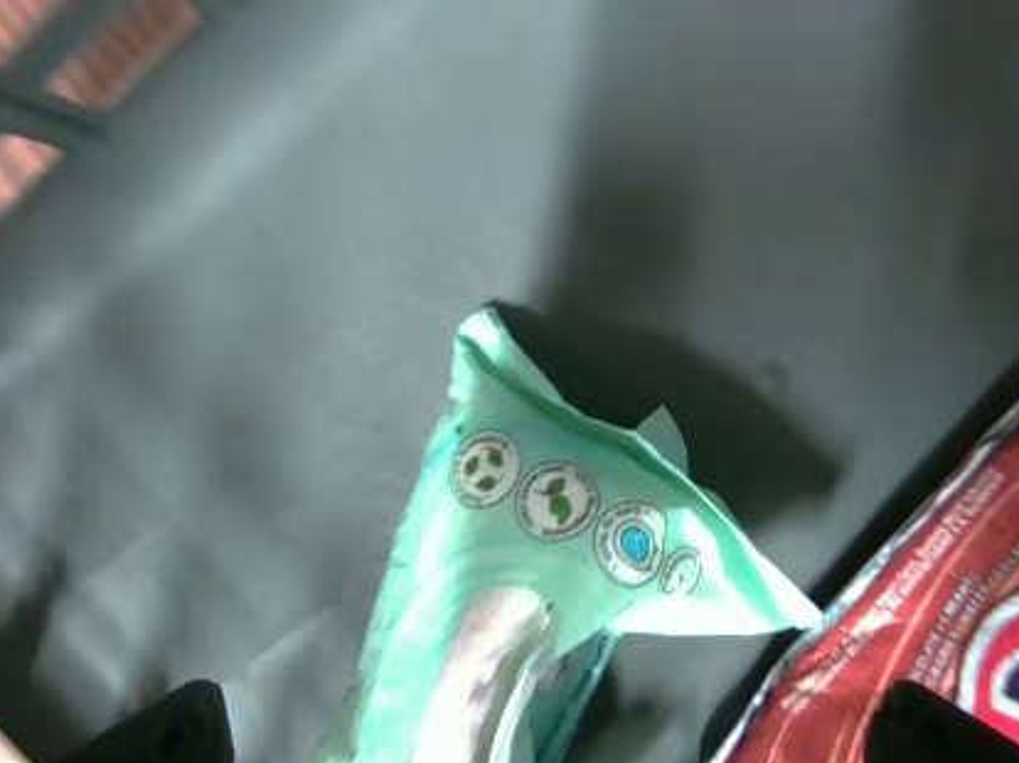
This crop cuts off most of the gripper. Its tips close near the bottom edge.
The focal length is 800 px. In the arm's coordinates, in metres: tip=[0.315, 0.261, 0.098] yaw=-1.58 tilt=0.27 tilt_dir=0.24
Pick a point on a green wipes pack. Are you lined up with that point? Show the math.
Green wipes pack: at (564, 550)
Spot straight below the gripper: (556, 603)
Gap right in the image ≈ 0.001 m
Gap up in the image ≈ 0.008 m
Image right, in the arm's axes = (cos(yaw), sin(yaw)) = (cos(-1.58), sin(-1.58)) = (-0.009, -1.000)
Image up, in the arm's axes = (-sin(yaw), cos(yaw)) = (1.000, -0.009)
Move = gap right · image right + gap up · image up = 0.001 · (-0.009, -1.000) + 0.008 · (1.000, -0.009) = (0.008, -0.001) m
Target = tip + move = (0.315, 0.261) + (0.008, -0.001) = (0.323, 0.260) m
Distance to move = √(0.008² + (-0.001)²) = 0.008 m
Lined up (within 0.02 m)? 0.008 < 0.02, so yes
